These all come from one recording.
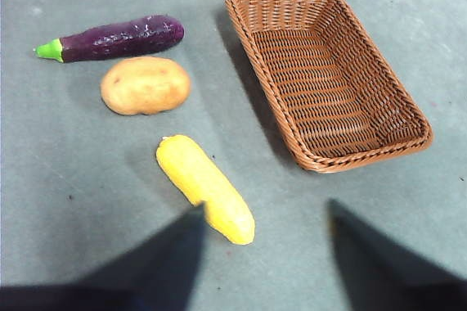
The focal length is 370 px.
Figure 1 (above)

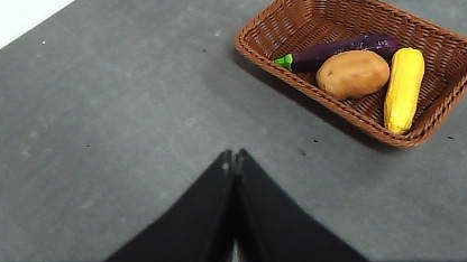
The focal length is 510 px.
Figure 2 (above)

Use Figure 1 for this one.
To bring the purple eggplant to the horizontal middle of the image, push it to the right.
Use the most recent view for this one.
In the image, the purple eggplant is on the right.
